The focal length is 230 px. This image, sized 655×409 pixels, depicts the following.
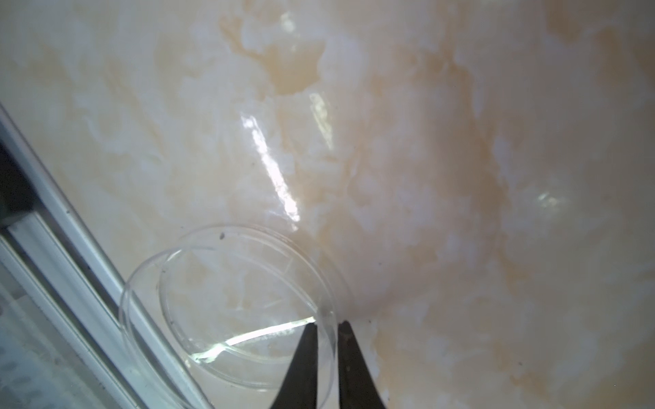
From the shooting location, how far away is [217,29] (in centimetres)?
7.5

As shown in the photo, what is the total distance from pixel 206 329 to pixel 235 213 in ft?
0.203

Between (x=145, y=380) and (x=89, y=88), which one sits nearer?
(x=89, y=88)

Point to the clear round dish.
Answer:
(230, 300)

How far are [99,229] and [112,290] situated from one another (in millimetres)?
32

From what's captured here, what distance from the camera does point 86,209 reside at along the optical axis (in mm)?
103

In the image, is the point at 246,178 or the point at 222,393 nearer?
the point at 246,178

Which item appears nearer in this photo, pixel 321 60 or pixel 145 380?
pixel 321 60

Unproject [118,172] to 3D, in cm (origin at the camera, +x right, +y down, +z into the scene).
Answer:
(-8.6, -1.3, 9.5)

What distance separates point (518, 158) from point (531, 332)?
67 mm

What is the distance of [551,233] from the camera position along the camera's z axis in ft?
0.260

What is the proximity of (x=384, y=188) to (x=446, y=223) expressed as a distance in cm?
2.5

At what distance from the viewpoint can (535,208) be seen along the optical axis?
0.254 ft

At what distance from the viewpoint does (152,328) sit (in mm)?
119

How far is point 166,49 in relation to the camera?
79 mm

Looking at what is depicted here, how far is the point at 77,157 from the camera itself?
95 mm

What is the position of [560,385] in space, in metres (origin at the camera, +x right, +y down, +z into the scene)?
(0.099, 0.071, 0.096)

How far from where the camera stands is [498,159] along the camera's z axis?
0.075 metres
